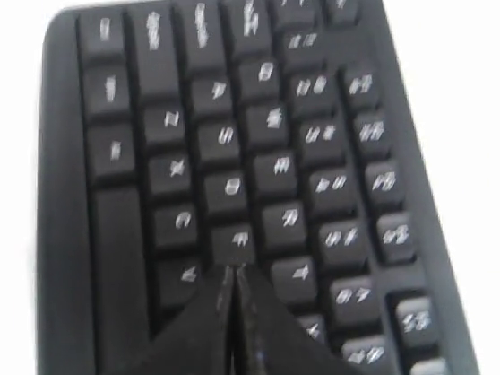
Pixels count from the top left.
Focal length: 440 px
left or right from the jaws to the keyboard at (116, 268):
Left
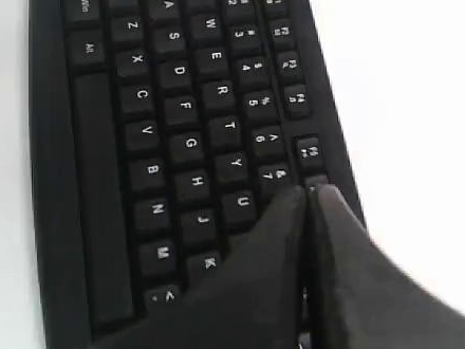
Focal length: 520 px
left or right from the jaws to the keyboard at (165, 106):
Left
